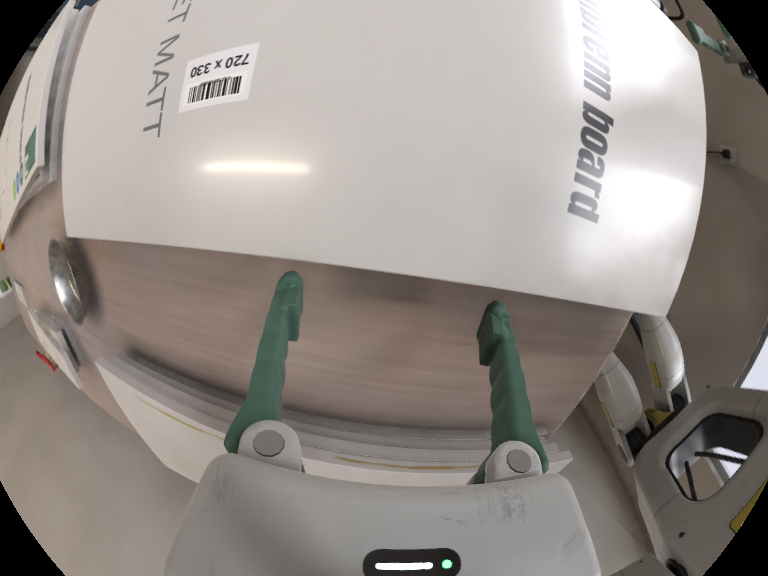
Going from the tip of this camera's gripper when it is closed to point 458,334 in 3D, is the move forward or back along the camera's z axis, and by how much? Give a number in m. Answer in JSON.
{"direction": "forward", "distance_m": 0.056}

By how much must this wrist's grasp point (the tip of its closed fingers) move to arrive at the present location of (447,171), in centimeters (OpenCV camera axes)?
(2.7, -7.5, -5.0)

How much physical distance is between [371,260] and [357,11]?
0.154m

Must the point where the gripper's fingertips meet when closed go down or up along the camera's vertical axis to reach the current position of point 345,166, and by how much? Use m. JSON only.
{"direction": "up", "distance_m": 0.078}

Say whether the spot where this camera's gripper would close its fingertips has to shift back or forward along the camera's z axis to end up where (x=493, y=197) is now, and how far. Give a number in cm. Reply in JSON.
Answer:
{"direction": "back", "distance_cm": 4.6}

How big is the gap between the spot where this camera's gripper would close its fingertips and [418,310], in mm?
52

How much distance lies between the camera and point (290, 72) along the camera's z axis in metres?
0.103

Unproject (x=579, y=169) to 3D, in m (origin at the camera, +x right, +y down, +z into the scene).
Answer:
(0.122, -0.074, 0.117)

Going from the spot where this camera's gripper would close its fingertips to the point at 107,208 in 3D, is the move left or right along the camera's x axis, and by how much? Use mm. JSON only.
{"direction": "left", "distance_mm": 263}

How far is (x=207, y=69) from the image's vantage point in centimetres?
9.6

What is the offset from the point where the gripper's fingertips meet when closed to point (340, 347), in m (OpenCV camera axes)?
(-0.049, 0.045, 0.066)

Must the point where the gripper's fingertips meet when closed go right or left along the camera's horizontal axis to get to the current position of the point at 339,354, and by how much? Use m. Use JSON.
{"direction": "left", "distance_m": 0.051}

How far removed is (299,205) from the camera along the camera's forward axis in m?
0.136

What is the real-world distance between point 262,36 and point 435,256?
17.7 cm

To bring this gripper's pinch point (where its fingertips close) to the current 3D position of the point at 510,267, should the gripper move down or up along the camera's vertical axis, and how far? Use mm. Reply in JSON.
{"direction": "up", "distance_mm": 25}

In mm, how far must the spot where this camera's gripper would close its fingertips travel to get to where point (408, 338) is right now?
70

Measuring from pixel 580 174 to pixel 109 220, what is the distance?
379 millimetres

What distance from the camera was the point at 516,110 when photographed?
108mm

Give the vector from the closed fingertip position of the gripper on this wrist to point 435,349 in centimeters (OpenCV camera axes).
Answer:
(4.2, 4.6, 6.3)

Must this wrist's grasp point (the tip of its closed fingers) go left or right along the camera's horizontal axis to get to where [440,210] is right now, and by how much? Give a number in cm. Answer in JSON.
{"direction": "right", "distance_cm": 2.4}
